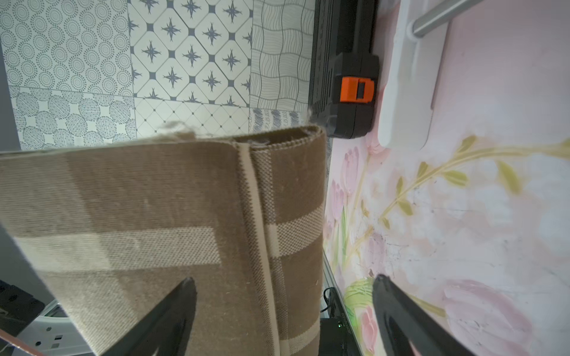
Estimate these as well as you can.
Prompt: the depth at the case seen at (346, 76)? Roughly is fine.
Response: 337 mm

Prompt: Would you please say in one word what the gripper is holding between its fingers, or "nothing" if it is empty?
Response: Nothing

Prompt: For the log: distance between the spot at (311, 51) and the spot at (482, 307)? Roughly is fine.
Response: 612 mm

Prompt: If I'm looking through this camera, how far away is the spot at (482, 307)? Roughly is fine.
Response: 163 mm

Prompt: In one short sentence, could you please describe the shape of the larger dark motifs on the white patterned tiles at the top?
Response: The larger dark motifs are star-shaped.

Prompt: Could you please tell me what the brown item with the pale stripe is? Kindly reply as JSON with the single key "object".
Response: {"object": "cloth"}

Prompt: Kindly provide the distance between the case seen at (346, 76) and the scarf seen at (154, 200). Roughly is fine.
Response: 330 mm

